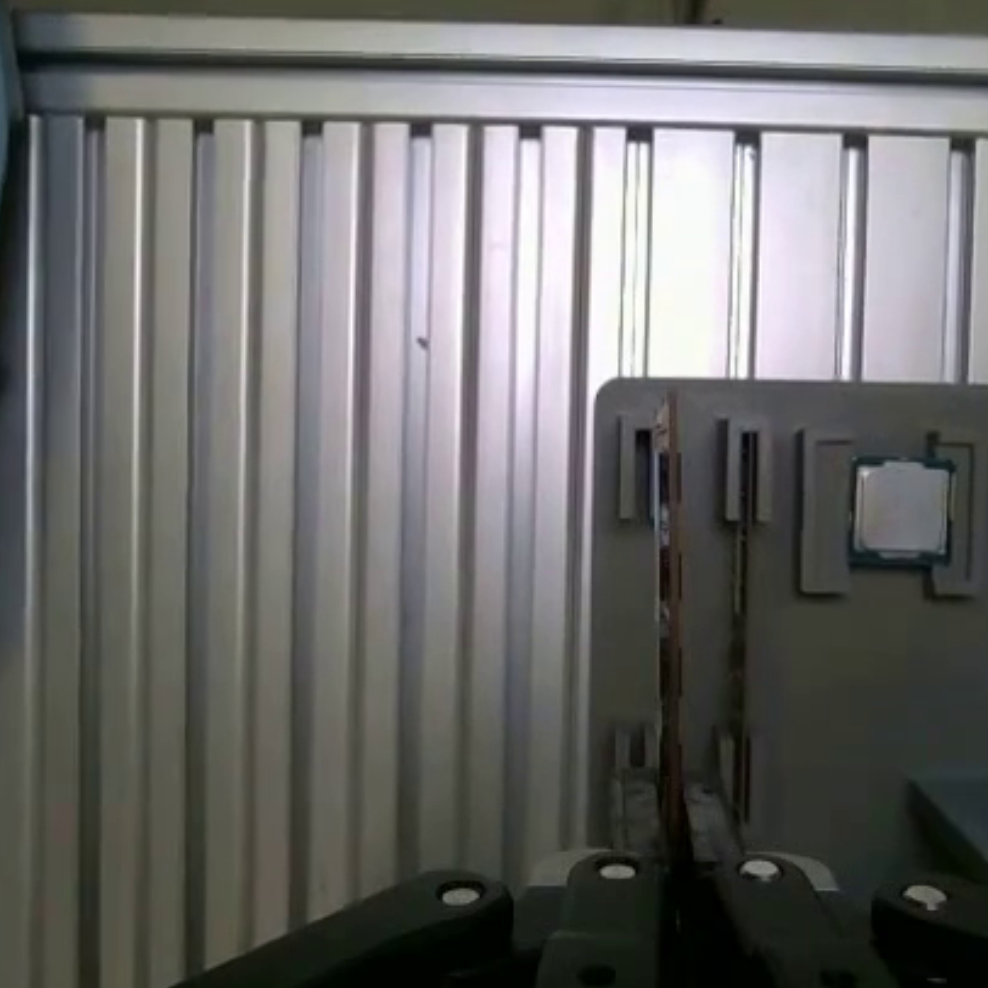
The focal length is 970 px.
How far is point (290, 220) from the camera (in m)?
0.349
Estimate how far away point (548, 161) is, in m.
0.348
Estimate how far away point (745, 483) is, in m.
0.327
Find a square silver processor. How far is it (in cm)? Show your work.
Position in the image: (901, 509)
Edges: (902, 461), (902, 560)
Size in pixels = 560 - 461 = 99 px
Real size ≈ 3.5 cm
Distance = focal length · real size / size in pixels = 970 · 3.5 / 99 = 34.3 cm
